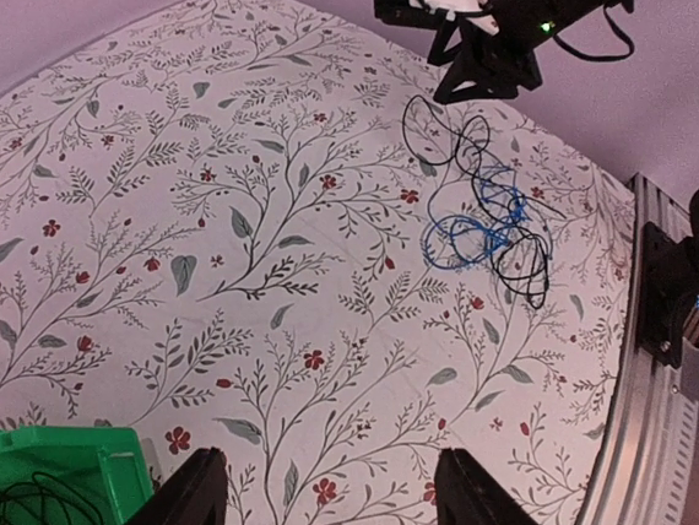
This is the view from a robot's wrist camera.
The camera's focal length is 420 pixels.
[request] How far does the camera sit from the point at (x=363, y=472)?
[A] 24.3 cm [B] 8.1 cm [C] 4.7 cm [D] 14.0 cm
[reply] A
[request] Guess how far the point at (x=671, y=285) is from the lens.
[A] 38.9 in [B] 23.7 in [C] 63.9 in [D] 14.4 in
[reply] D
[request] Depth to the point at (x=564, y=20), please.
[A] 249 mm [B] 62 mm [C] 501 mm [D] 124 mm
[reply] A
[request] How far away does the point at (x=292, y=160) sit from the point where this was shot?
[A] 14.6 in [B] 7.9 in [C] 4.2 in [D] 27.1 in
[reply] A
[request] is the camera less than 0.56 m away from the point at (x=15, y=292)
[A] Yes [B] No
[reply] A
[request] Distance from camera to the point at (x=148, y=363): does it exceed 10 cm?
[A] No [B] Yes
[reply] B
